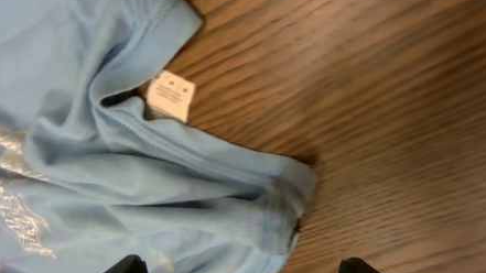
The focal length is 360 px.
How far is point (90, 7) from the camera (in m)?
0.193
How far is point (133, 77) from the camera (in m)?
0.199
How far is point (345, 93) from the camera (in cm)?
15.9
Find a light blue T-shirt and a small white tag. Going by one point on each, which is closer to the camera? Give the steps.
Light blue T-shirt: at (50, 185), depth ≈ 26.2 cm
Small white tag: at (172, 90), depth ≈ 19.3 cm
Compare the depths: 19.3 < 26.2
Answer: small white tag
